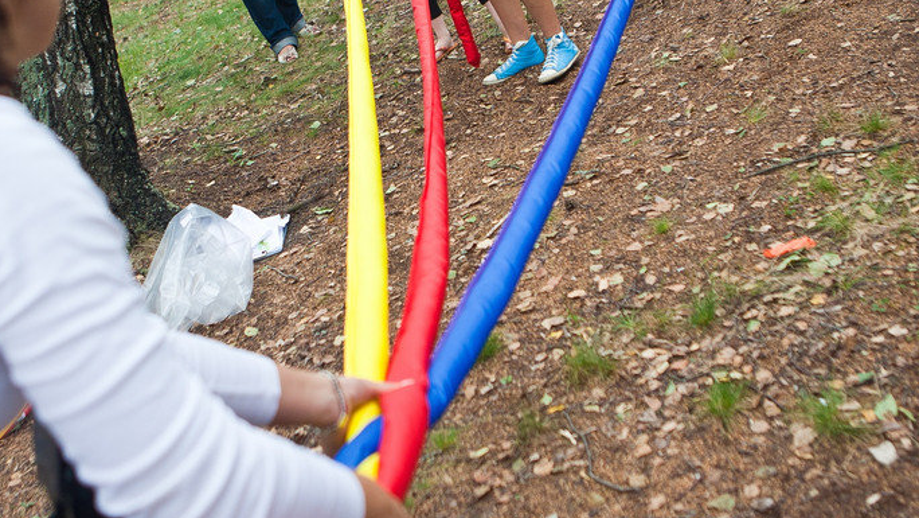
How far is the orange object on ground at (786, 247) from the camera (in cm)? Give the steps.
Edges: (763, 256), (815, 240)
Real span ~ 17.9 cm
Apparent span = sqrt((815 - 763)**2 + (256 - 240)**2) = 54 px
Focal length ~ 1130 px
Distance from the camera = focal length * real span / apparent span = 1130 * 17.9 / 54 = 374.6 cm
